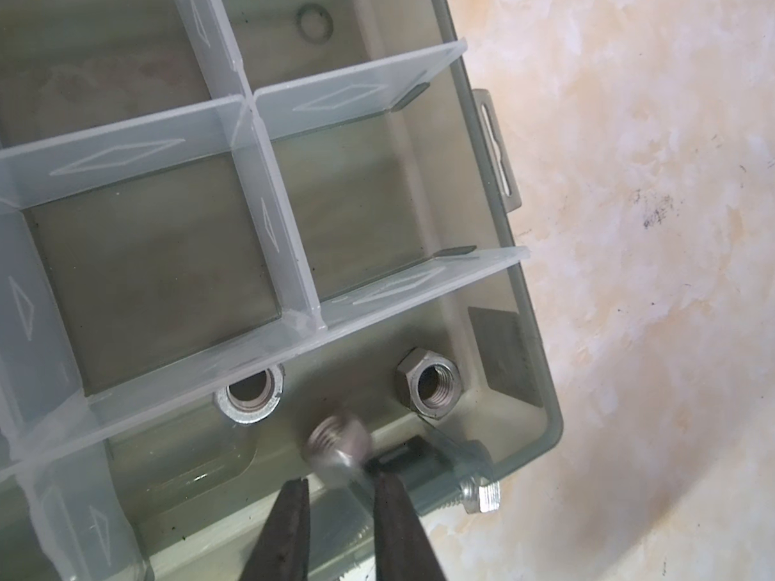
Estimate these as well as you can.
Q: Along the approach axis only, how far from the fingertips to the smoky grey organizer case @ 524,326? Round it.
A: 0.06 m forward.
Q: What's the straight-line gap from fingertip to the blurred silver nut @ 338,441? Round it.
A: It's 0.07 m.
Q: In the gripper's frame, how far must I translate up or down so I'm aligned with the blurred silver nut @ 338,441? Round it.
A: The gripper's vertical error to the blurred silver nut @ 338,441, expressed in its own frame, is 0.04 m down.
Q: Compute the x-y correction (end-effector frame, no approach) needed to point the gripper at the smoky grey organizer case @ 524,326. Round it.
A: Roughly 0.07 m to the right and 0.00 m up.
